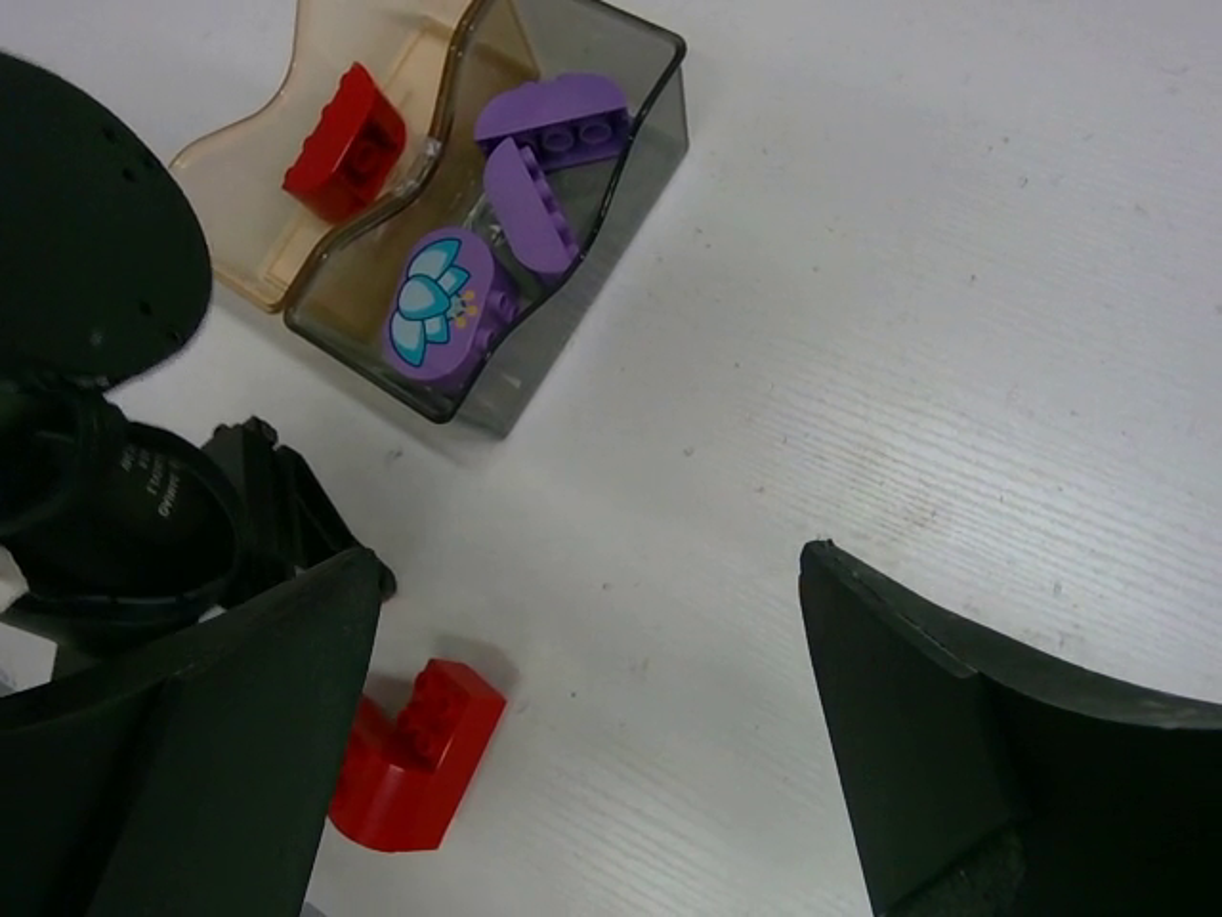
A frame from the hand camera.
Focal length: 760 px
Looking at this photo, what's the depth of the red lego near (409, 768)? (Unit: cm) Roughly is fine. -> 27 cm
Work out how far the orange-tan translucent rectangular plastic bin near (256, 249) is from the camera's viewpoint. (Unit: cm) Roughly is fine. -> 35 cm
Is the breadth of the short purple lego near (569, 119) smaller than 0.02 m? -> No
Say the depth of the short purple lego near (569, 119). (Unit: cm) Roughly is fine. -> 30 cm
